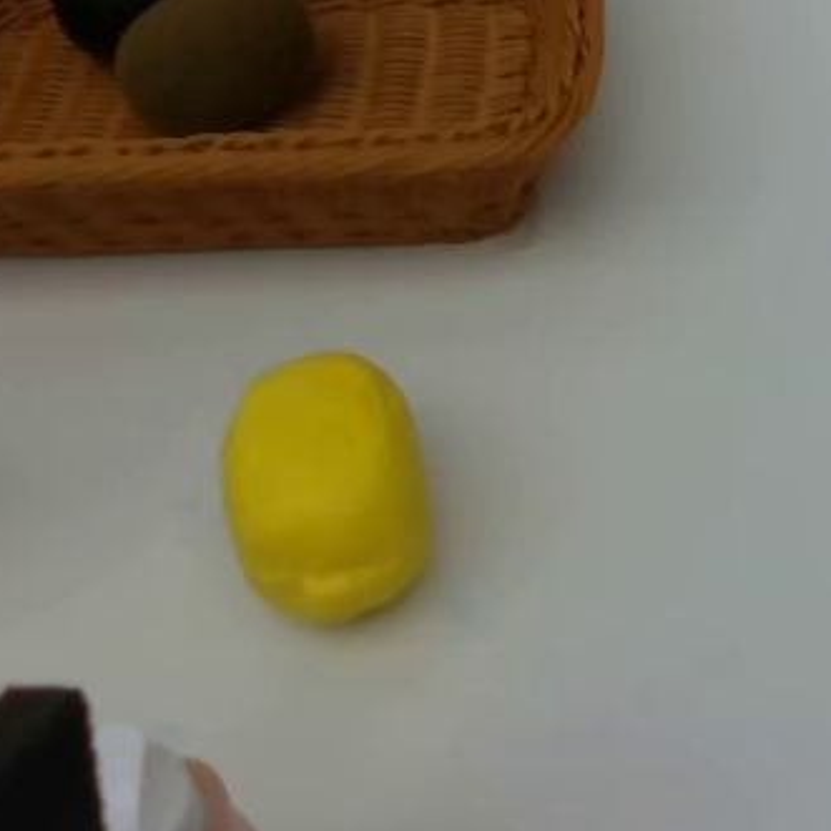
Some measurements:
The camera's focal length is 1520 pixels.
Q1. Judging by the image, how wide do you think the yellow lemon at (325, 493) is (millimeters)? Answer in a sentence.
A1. The yellow lemon at (325, 493) is roughly 54 mm across.

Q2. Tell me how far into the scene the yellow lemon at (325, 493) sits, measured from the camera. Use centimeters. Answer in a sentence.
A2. From the viewpoint of this photo, the yellow lemon at (325, 493) is 40.9 cm away.

